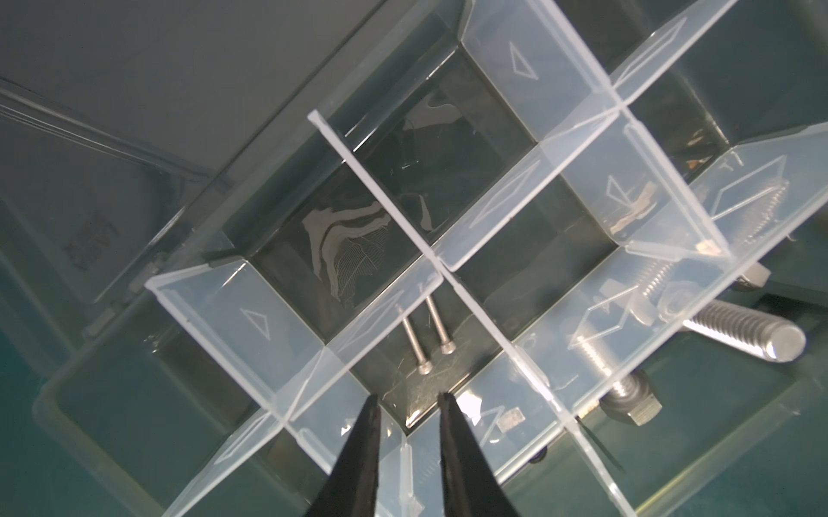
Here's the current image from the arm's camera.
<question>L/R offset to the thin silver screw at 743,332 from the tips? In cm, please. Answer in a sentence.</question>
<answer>The off-center distance of the thin silver screw at 743,332 from the gripper centerline is 13.1 cm right.</answer>
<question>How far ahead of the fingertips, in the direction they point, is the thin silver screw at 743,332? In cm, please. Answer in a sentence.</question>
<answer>Only counting the approach direction, the thin silver screw at 743,332 is forward of the fingertip plane by 2.4 cm.</answer>
